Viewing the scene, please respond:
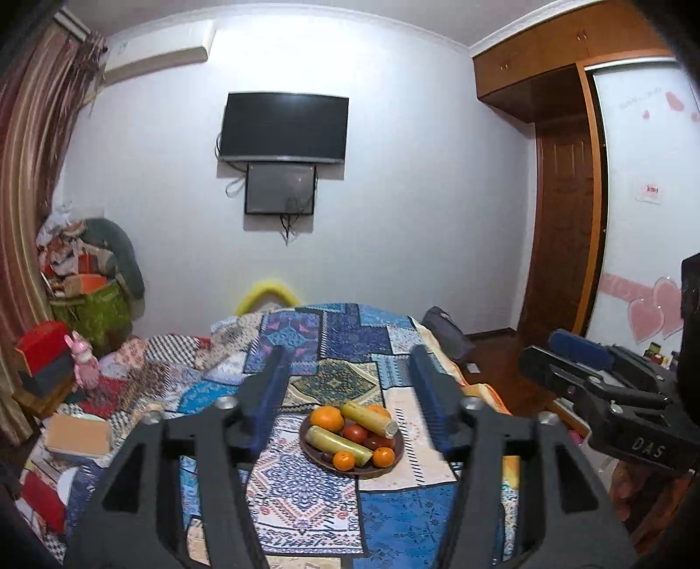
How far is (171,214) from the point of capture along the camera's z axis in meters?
1.302

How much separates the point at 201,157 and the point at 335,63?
102.0 centimetres

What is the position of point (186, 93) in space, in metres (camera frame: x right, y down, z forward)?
(-1.014, -1.171, 1.120)

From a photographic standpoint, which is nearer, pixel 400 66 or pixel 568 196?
pixel 400 66

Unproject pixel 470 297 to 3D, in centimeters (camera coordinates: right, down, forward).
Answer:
(95.7, 12.2, 200.3)

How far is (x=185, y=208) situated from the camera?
4.329ft

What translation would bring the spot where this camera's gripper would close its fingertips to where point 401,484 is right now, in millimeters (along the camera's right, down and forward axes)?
(82, 286, 203)

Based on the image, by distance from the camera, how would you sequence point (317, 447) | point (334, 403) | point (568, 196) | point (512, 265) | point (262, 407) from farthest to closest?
point (512, 265) → point (568, 196) → point (334, 403) → point (317, 447) → point (262, 407)

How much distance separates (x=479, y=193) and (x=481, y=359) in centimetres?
126.1

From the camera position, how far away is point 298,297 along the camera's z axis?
1637 millimetres

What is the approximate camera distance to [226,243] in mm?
1442

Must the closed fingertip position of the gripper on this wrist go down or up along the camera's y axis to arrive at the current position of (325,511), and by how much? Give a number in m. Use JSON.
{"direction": "down", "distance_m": 0.278}

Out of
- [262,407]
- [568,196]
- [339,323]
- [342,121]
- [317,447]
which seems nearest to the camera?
[262,407]

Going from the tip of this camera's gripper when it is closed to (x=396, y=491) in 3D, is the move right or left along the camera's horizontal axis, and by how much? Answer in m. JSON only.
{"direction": "right", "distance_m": 0.071}

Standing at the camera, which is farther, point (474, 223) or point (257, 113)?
point (474, 223)

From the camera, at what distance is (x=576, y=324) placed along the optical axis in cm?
101.8

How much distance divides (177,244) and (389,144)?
144.1 cm

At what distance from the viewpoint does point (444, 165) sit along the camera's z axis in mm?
1657

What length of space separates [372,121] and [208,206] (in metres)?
1.114

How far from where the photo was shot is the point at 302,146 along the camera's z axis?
1.350m

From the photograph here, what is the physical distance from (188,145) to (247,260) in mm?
816

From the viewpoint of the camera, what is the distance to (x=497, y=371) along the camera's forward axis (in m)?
1.691

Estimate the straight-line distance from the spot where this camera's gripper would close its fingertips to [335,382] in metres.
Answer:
0.531

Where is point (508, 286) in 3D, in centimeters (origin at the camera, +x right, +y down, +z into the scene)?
(140.8, 3.0, 210.2)

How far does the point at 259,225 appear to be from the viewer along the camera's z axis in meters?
1.470

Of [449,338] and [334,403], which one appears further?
[449,338]

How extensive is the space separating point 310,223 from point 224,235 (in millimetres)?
517
